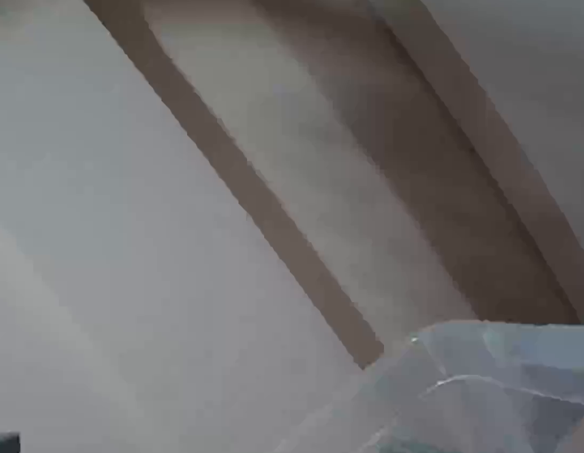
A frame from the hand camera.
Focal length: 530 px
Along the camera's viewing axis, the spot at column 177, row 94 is 1.49 m out.
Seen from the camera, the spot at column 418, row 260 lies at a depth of 1.67 m.
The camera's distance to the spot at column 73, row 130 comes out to 1.21 m.
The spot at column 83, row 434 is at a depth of 1.27 m.
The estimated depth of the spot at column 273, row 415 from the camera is 1.27 m.
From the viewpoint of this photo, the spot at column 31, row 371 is 1.25 m away.
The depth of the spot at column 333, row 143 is 1.63 m.
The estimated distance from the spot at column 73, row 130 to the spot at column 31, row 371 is 0.64 m.
